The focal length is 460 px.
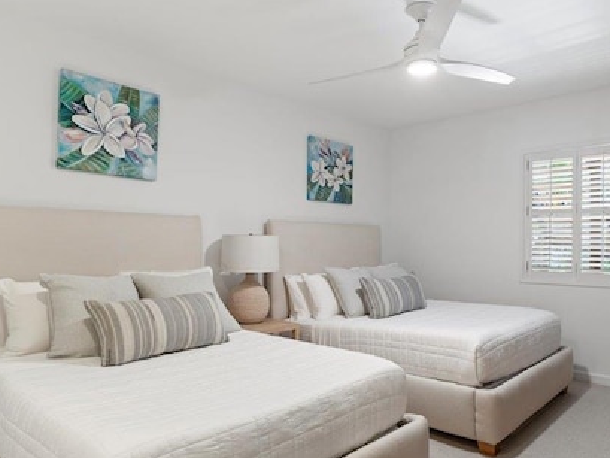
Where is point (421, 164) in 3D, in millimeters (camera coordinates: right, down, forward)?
(1314, -713, 5041)

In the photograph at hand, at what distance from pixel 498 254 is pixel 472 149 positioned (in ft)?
3.64

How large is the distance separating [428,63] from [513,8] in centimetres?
60

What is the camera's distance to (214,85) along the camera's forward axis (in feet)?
12.4

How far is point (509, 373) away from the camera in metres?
2.78

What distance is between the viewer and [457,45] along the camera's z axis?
10.0 feet

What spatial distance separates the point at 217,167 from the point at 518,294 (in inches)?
118

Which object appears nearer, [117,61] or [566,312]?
[117,61]

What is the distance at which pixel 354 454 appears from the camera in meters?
1.78

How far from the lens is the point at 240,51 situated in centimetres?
330

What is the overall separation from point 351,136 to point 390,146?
0.69 meters

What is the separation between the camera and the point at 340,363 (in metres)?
2.12

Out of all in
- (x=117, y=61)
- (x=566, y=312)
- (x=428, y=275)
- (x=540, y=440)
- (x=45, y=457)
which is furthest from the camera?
(x=428, y=275)

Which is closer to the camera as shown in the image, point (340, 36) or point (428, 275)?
point (340, 36)

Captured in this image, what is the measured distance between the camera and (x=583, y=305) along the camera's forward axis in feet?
12.4

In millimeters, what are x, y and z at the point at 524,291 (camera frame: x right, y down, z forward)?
(2098, 599, 4156)

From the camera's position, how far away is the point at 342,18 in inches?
109

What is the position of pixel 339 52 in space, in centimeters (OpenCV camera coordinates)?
(25, -123, 325)

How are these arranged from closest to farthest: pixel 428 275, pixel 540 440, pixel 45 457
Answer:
pixel 45 457 < pixel 540 440 < pixel 428 275

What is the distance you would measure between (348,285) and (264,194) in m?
1.11

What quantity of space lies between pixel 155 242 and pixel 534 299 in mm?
3321

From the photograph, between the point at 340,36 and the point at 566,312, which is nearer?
the point at 340,36

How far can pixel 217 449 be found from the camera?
139cm
